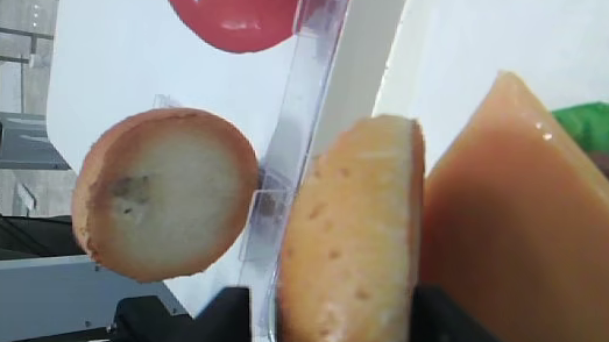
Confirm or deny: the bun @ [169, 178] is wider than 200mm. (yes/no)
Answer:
No
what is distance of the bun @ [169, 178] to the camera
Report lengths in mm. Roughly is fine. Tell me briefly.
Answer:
Close to 277mm.
